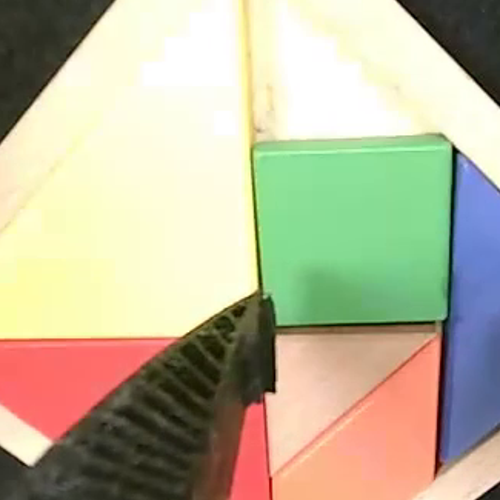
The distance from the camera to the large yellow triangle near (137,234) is 14 centimetres.
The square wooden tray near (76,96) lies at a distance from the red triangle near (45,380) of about 6 centimetres.
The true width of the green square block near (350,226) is 4 centimetres.
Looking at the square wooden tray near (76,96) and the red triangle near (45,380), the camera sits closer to the square wooden tray.
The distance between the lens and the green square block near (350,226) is 14 centimetres.
